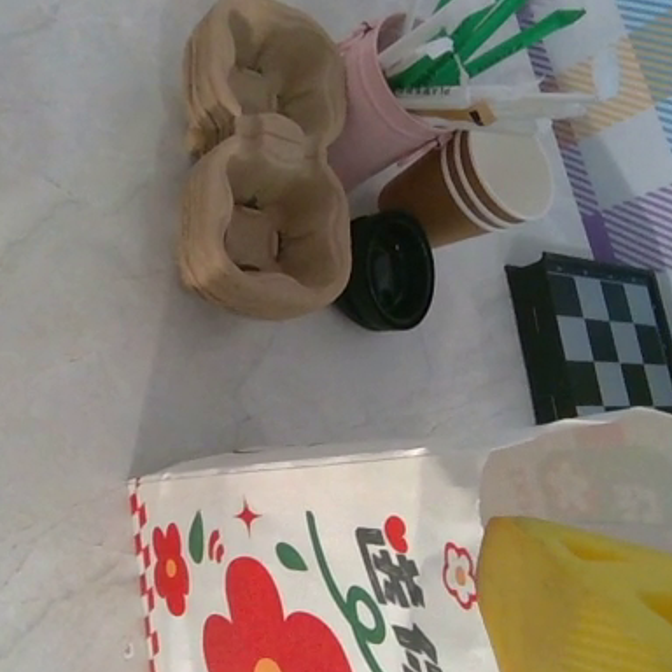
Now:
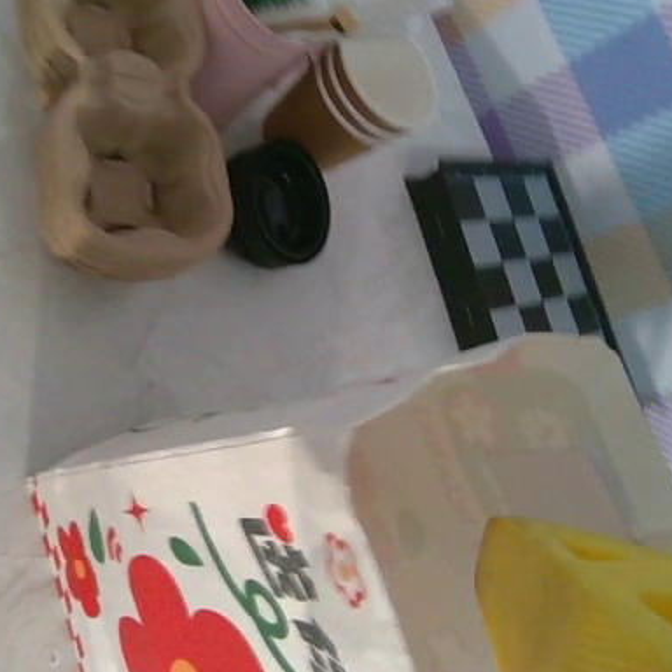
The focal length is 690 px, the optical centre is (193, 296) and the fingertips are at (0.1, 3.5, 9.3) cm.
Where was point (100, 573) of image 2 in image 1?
[194, 572]
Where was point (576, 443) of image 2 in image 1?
[670, 521]
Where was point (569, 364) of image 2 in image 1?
out of view
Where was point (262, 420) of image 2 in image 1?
[390, 445]
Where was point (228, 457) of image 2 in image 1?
[355, 471]
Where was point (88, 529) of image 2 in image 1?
[189, 530]
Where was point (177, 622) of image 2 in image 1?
[270, 622]
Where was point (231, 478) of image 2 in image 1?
[355, 491]
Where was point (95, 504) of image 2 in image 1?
[202, 508]
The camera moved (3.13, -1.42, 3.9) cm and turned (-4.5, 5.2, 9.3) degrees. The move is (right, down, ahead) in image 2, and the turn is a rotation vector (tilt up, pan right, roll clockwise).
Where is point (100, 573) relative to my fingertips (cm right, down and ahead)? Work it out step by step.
In image 1: (194, 572)
Lens distortion: small
Without the rotation = (194, 572) rotated by (4.5, -5.2, -9.3) degrees = (171, 513)
Parallax in x = 171 - 100 = 71 px
Pixels from centre = 171 - 193 = -22 px
Depth = (focal length * move right - pixels from centre * move ahead) / parallax = (690 * 3.13 - (-22) * 3.9) / 71 = (2159.7 - (-85.8)) / 71 = 2245.5 / 71 = 31.6 cm
Right of the camera = (x - centre x) * depth / focal length = (100 - 193) * 31.6 / 690 = -4.3 cm
Down from the camera = (y - centre y) * depth / focal length = (573 - 296) * 31.6 / 690 = 12.7 cm
Offset = (right, down, depth) - fingertips = (-4.3, 12.7, 31.6) - (0.1, 3.5, 9.3) = (-4.4, 9.2, 22.3) cm
If I closed now, would that point be between the fingertips? no
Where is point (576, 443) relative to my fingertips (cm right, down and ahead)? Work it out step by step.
In image 1: (670, 521)
Lens distortion: small
Without the rotation = (670, 521) rotated by (4.5, -5.2, -9.3) degrees = (599, 383)
Parallax in y = 383 - 443 = -60 px
Pixels from centre = 383 - 296 = 87 px
Depth = (focal length * move down - pixels from centre * move ahead) / parallax = (690 * (-1.42) - 87 * 3.9) / (-60) = (-979.8 - 339.3) / (-60) = -1319.1 / (-60) = 22.0 cm
Right of the camera: about 12.4 cm
Down from the camera: about 4.8 cm
Offset = (right, down, depth) - fingertips = (12.4, 4.8, 22.0) - (0.1, 3.5, 9.3) = (12.3, 1.3, 12.7) cm
If I closed now, would that point be between the fingertips? no
